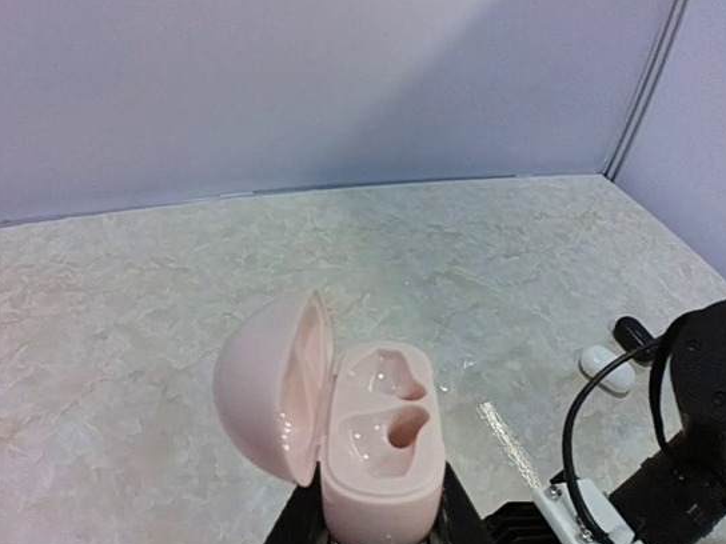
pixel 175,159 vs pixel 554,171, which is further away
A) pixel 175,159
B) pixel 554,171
B)
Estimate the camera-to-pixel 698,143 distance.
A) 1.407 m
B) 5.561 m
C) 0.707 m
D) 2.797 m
C)
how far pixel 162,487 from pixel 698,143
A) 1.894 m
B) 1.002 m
B)
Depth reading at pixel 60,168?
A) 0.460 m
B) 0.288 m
A)
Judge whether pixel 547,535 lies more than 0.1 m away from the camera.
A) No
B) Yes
B)
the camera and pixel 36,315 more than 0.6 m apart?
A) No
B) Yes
A)
